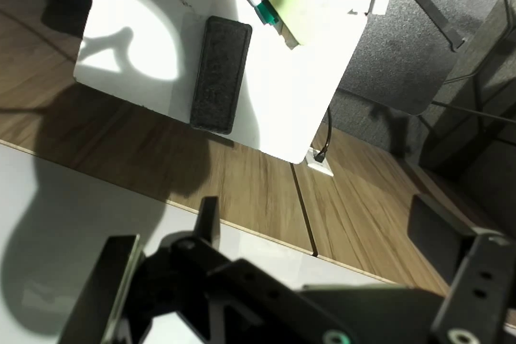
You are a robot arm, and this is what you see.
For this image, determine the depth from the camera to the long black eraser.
39.3 cm

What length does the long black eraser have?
12.6 cm

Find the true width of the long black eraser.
5.0 cm

